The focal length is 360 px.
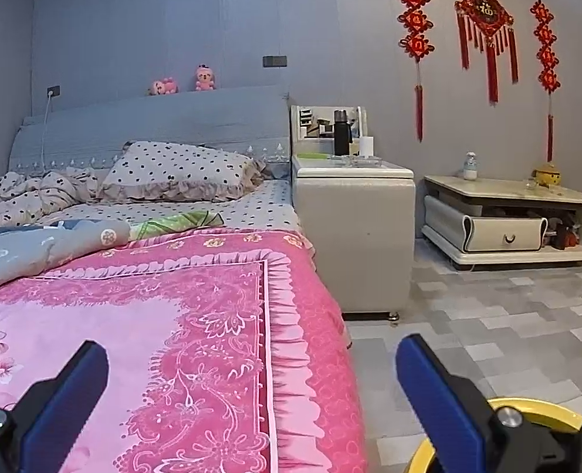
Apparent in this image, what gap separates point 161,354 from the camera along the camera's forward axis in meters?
0.371

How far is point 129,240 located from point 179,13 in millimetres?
2025

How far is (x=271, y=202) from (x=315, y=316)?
0.959 metres

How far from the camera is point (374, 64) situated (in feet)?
7.279

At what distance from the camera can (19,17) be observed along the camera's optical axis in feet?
5.991

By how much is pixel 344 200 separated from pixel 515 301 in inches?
41.98

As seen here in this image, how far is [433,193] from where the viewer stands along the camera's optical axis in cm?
236.0

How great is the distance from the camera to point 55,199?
148.5 cm

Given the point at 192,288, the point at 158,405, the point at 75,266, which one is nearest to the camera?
the point at 158,405

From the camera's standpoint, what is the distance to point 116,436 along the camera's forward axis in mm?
242

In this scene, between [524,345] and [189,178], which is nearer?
[524,345]

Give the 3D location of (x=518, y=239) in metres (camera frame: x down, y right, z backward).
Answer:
(0.010, 1.366, -1.842)

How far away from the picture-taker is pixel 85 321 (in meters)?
0.450

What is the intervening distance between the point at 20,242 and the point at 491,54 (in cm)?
299.5

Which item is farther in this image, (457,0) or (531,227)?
(457,0)

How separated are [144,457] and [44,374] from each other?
20.8 cm

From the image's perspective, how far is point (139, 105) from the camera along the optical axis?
82.51 inches

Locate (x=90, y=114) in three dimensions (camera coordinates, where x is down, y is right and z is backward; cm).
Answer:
(-84.4, -134.2, -208.3)

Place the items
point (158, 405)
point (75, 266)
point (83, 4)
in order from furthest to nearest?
point (83, 4), point (75, 266), point (158, 405)

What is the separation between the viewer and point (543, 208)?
5.914 ft

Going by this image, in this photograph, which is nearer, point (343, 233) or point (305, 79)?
point (343, 233)

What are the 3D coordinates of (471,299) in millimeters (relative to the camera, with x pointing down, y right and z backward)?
(299, 884, -1583)

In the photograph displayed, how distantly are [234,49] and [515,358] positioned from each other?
234.8cm
